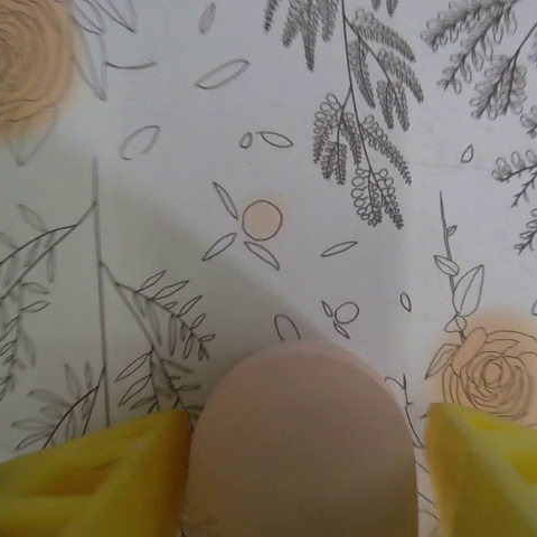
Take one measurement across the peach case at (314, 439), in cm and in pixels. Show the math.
Actual size ≈ 3.6 cm
Opposite edges: (192, 439), (410, 439)
Apparent size = 410 - 192 = 218 px
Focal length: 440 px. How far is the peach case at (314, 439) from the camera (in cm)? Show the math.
Depth = focal length · actual size / apparent size = 440 · 3.6 / 218 = 7.3 cm
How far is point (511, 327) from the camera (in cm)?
9.8
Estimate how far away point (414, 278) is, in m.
0.099
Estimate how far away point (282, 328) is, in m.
0.100
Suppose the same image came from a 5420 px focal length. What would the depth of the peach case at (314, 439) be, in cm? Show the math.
Depth = focal length · actual size / apparent size = 5420 · 3.6 / 218 = 89.5 cm
